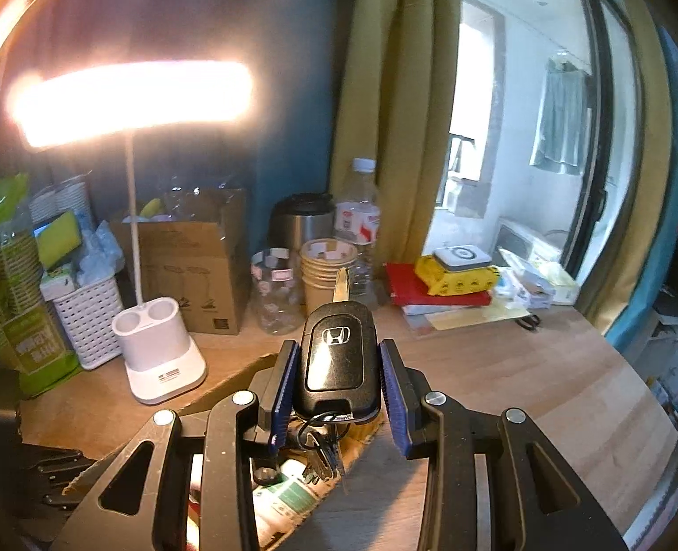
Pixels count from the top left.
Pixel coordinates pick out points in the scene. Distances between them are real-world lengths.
Can you estimate how far pixel column 569, row 309 is from pixel column 342, row 165? Answer in a sentence.
=> The Euclidean distance from pixel column 342, row 165 to pixel column 569, row 309 measures 0.558 m.
Estimate, in the real 3D scene, the distance from pixel column 391, row 317 to pixel column 272, row 77. Answer in a sentence.
=> Going straight from pixel column 391, row 317 to pixel column 272, row 77 covers 0.400 m.
Which one is farther, camera-wise: pixel column 569, row 309 or pixel column 519, row 104? Answer in a sentence.
=> Of pixel column 569, row 309 and pixel column 519, row 104, the one farther from the camera is pixel column 519, row 104.
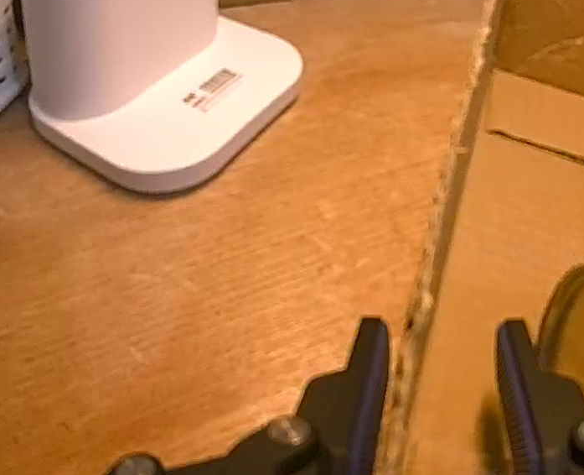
Can you estimate how far pixel column 62, row 137 is from pixel column 255, row 214? Answer in a sentence.
=> The Euclidean distance from pixel column 255, row 214 to pixel column 62, row 137 measures 0.083 m.
Estimate, in the real 3D scene, the distance from pixel column 344, row 160 to pixel column 465, row 279. Answer in a sentence.
=> Going straight from pixel column 344, row 160 to pixel column 465, row 279 covers 0.067 m.
Which one is farther, camera-wise: pixel column 551, row 423 or pixel column 142, row 34? Answer in a sentence.
=> Of pixel column 551, row 423 and pixel column 142, row 34, the one farther from the camera is pixel column 142, row 34.
